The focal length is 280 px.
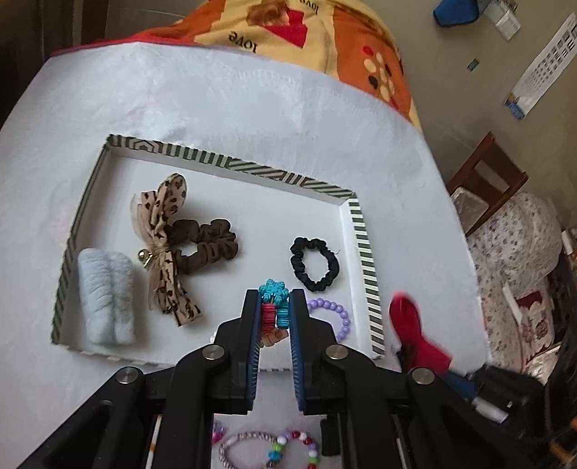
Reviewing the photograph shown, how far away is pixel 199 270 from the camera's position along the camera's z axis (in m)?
0.270

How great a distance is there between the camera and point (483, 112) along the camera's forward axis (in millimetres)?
768

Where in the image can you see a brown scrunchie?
(208, 244)

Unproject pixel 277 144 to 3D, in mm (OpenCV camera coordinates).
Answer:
(-15, -124, 374)

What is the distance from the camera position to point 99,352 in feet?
0.616

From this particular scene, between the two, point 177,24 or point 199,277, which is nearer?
point 199,277

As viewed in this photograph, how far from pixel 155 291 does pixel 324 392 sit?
0.680 feet

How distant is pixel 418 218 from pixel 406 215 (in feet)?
0.126

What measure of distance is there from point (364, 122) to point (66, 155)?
1.498 ft

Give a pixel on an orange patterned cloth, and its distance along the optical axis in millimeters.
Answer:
[313,34], 418 millimeters

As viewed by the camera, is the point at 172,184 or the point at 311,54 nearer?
the point at 172,184

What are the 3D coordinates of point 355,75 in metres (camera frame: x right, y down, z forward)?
(0.131, -0.301, 0.464)

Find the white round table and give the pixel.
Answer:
(26, 175)

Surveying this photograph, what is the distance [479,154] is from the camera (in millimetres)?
792

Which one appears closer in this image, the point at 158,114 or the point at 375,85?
the point at 158,114

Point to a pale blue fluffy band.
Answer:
[106, 296]

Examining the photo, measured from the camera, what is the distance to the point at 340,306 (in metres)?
0.317

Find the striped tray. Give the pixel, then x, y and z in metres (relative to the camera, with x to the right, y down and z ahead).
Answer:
(361, 235), at (0.095, 0.001, 0.358)

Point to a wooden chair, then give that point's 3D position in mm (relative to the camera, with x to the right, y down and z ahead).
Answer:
[489, 180], at (852, -219, 949)

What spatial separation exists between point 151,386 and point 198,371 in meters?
0.016

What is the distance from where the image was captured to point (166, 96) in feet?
1.019

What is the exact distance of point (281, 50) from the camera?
0.394m

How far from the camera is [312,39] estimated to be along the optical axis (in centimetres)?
41.6
